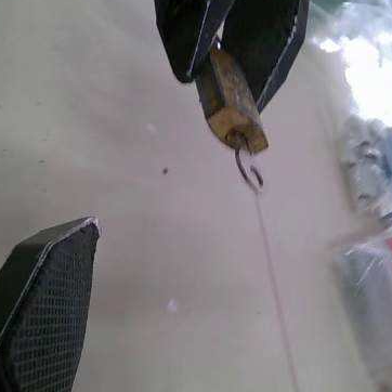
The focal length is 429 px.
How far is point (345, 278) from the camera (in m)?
0.345
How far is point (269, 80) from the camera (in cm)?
12.9
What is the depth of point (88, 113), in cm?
20.7
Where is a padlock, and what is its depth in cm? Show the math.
Location: (229, 96)
Edge pixels: (208, 57), (248, 152)
Size in pixels = sqrt((248 - 208)^2 + (152 - 57)^2) = 103 px
Physical size: about 2.8 cm
Depth = focal length * physical size / size in pixels = 429 * 2.8 / 103 = 11.7 cm
